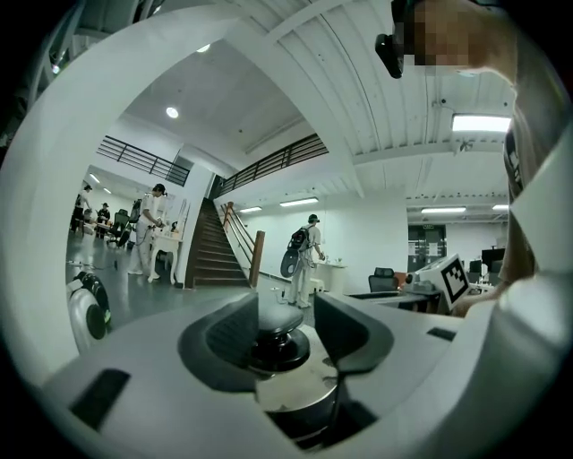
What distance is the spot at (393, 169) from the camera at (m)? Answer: About 2.046 m.
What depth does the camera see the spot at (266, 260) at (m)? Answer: About 4.395 m.
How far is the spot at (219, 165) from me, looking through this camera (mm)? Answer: About 6259 mm.
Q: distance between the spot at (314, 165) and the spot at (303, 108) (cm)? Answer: About 137.7 cm.
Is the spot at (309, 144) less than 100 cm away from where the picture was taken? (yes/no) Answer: No.
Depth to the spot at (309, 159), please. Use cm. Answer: About 256.7 cm.
